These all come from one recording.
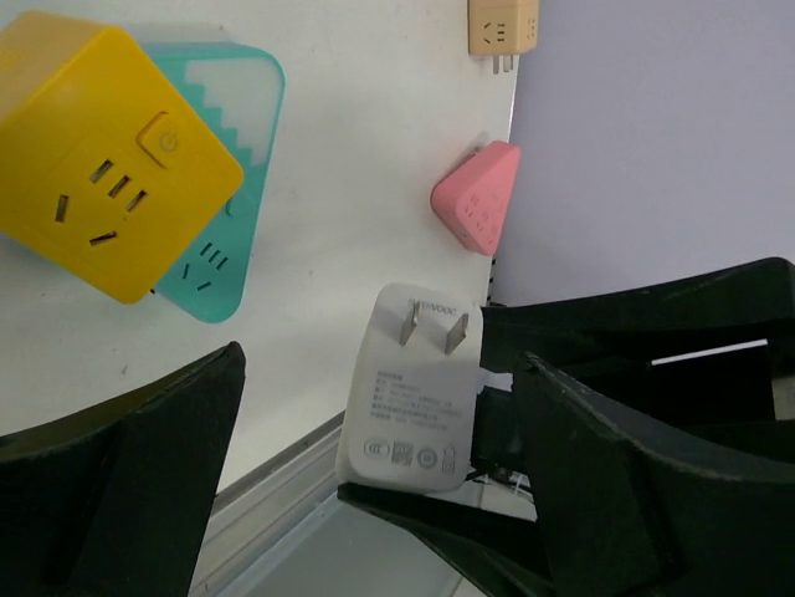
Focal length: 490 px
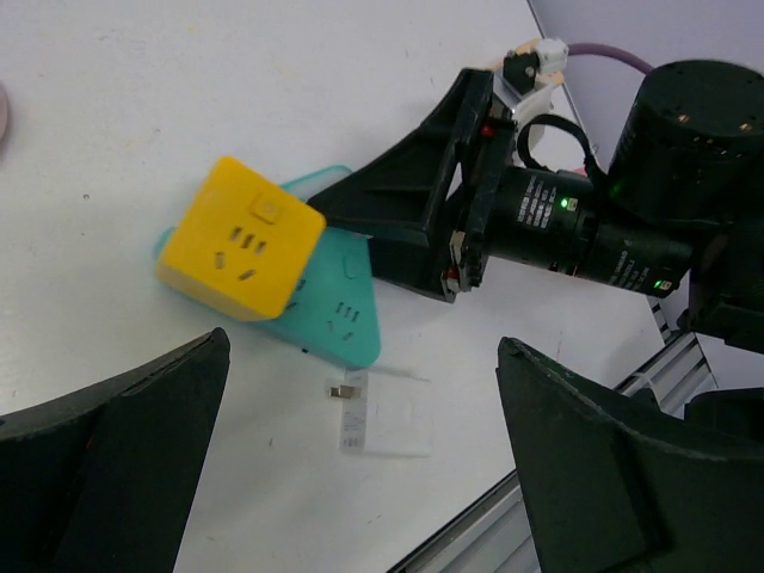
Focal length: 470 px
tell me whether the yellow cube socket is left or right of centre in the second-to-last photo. left
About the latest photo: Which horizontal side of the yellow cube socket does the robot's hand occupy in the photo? right
